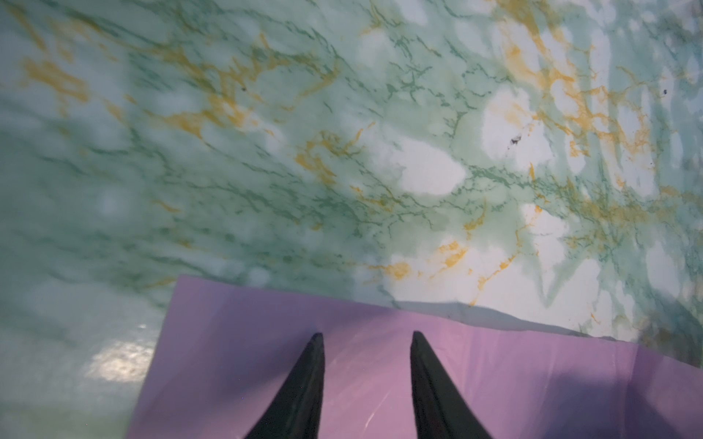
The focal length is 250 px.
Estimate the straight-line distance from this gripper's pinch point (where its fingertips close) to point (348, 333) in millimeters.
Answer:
11

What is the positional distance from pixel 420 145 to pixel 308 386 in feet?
0.310

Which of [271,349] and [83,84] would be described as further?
[271,349]

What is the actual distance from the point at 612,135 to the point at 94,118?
279mm

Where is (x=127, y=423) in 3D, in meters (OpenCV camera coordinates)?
(-0.073, 0.062, 0.075)

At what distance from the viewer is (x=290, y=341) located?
93 millimetres

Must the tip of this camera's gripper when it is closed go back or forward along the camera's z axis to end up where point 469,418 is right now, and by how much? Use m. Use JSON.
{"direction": "back", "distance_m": 0.035}

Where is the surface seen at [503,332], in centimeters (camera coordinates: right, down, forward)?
(7.8, 6.9, 14.1)

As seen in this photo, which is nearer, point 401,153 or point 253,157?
point 253,157

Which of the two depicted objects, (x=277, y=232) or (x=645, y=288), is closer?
(x=277, y=232)

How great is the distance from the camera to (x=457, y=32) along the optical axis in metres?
0.118

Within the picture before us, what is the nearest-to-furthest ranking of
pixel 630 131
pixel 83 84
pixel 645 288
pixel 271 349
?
pixel 83 84
pixel 271 349
pixel 630 131
pixel 645 288

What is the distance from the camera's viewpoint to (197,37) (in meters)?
0.077

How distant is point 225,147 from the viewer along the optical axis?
8.2 centimetres

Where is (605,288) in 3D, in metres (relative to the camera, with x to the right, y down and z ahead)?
(0.179, 0.060, 0.185)

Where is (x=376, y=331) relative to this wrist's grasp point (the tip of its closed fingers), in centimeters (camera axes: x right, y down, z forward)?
(0.5, 0.2, 1.4)

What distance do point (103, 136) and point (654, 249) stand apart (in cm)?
36.3

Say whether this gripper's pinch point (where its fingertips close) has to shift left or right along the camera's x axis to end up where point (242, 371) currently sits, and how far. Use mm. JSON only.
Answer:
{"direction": "left", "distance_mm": 43}

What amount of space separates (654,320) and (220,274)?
13.70 inches

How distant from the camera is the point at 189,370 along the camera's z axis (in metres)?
0.080

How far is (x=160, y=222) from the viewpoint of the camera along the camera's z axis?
0.076 m

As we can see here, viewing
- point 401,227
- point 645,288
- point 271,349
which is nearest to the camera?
point 271,349

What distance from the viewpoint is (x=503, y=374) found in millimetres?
143

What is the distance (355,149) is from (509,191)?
0.093 metres

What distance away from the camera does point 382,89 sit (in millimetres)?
104

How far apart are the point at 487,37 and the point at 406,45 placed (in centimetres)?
5.0

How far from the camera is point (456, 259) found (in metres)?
0.125
